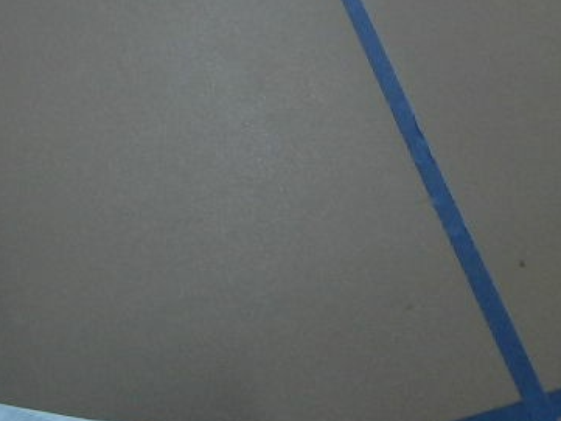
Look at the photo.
Compute the depth of pixel (219, 222) in camera coordinates.
32.2 centimetres
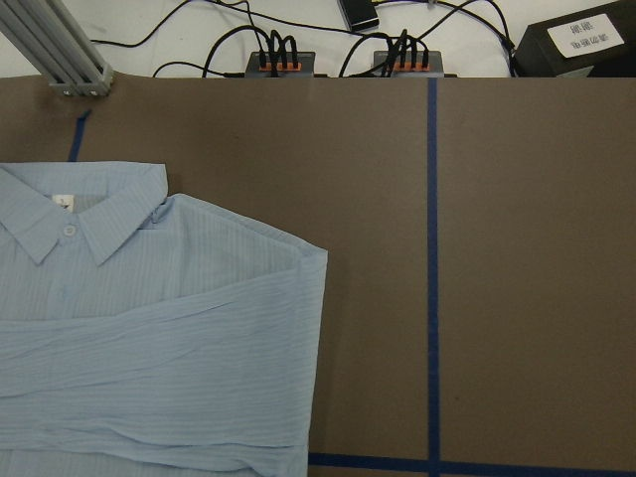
Compute the depth of pixel (242, 387) in camera coordinates.
42.7 centimetres
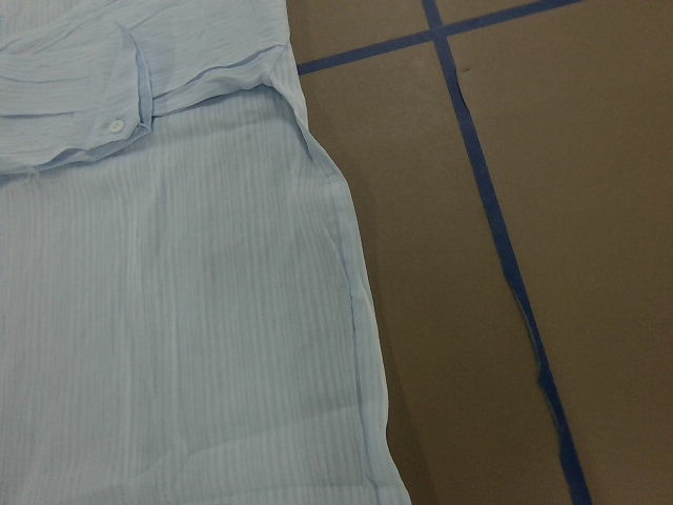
Compute the depth of pixel (427, 411) in camera coordinates.
28.5 centimetres
